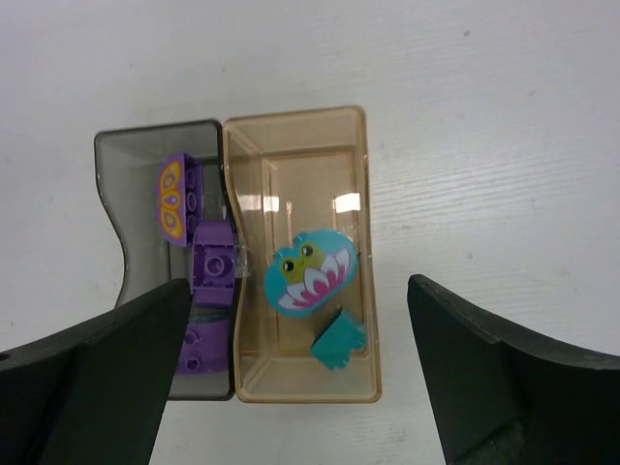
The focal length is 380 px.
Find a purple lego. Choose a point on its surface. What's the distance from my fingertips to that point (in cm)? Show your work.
Where the fingertips would meet: pixel (298, 284), depth ~ 14.9 cm
Purple lego: pixel (179, 186), depth ~ 25.0 cm
Forward = object depth - fingertip depth = 25.0 - 14.9 = 10.1 cm
Right of the fingertips ~ -8.1 cm
Down from the fingertips ~ -5.1 cm
Distance = sqrt(forward**2 + right**2 + down**2) = sqrt(10.1**2 + (-8.1)**2 + (-5.1)**2) = 13.9 cm
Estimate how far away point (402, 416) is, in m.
0.263
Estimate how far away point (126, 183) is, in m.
0.251
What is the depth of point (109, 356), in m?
0.091
